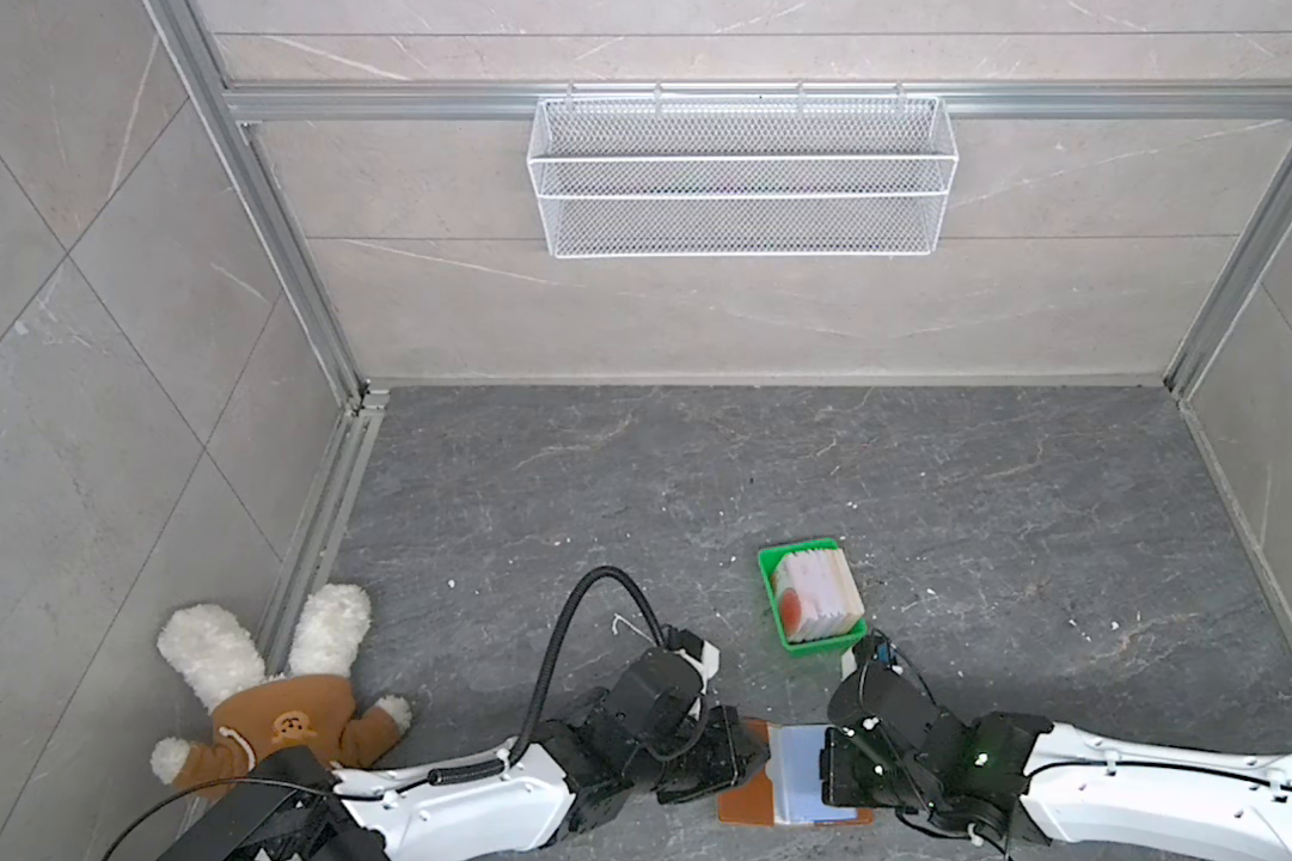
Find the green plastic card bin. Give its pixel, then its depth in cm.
(770, 557), 100.1 cm
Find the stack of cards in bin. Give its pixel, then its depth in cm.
(816, 593), 96.2 cm
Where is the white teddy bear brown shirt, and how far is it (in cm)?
(252, 710), 84.7 cm
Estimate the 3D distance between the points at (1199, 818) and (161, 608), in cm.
90.5
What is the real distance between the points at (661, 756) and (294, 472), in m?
0.727
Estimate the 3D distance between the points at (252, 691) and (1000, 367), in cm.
102.0
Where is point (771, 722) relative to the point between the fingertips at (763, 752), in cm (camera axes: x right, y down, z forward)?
1.1, -1.2, 5.7
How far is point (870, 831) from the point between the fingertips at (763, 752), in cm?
12.8
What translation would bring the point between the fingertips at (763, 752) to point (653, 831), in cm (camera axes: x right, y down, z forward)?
-10.7, 7.6, -0.3
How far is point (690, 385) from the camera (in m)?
1.242
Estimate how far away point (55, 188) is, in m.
0.723
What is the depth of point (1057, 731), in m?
0.599
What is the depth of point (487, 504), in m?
1.105
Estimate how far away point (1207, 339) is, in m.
1.201
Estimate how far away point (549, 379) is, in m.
1.262
